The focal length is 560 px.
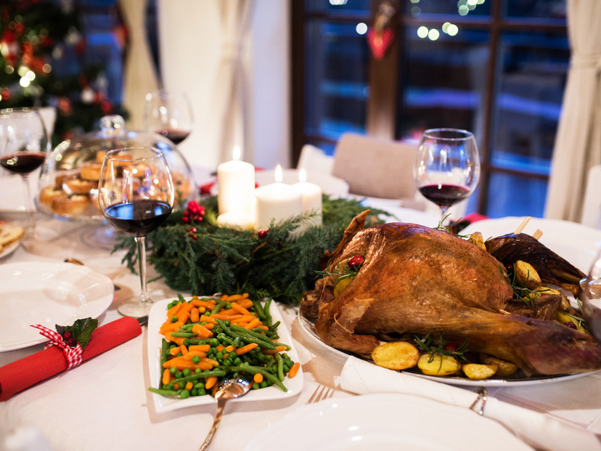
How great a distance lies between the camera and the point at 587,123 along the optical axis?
2.71 m

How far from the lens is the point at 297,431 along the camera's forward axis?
776 millimetres

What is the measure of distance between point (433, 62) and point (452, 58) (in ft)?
0.46

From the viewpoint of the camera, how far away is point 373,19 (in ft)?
12.0

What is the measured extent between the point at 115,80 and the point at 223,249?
4.85 meters

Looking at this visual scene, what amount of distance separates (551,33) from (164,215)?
108 inches

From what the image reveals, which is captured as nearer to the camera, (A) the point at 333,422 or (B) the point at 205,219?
(A) the point at 333,422

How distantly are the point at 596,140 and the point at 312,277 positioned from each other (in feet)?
7.13

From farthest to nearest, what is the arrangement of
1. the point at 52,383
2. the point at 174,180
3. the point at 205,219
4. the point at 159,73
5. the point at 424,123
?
the point at 159,73 > the point at 424,123 > the point at 174,180 > the point at 205,219 > the point at 52,383

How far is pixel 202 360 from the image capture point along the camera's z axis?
2.97ft

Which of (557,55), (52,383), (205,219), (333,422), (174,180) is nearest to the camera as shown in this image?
(333,422)

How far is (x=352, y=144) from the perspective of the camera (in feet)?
8.15

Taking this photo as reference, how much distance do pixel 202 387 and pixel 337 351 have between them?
0.23 meters

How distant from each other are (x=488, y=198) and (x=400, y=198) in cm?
146

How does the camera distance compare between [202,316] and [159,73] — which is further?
[159,73]

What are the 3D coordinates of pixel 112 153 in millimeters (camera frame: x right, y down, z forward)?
(-401, -154, 1198)

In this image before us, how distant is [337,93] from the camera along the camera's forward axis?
4.23 m

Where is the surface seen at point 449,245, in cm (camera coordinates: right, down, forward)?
(26, 3, 95)

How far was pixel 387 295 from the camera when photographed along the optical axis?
2.99ft

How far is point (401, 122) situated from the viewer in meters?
3.87

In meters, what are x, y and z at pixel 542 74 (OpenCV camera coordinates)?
(1.40, -0.87, 3.19)

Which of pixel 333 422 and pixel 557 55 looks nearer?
pixel 333 422

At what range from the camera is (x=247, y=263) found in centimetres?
121
